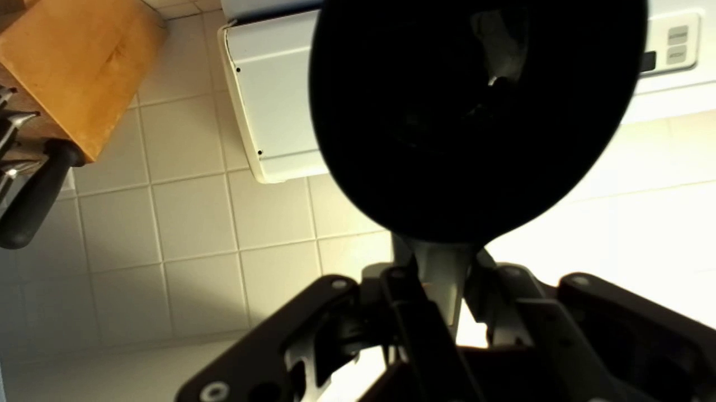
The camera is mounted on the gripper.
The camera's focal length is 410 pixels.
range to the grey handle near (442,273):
135 millimeters
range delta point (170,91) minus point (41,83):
228 millimeters
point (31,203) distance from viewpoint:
331 millimeters
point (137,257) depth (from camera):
595 millimeters
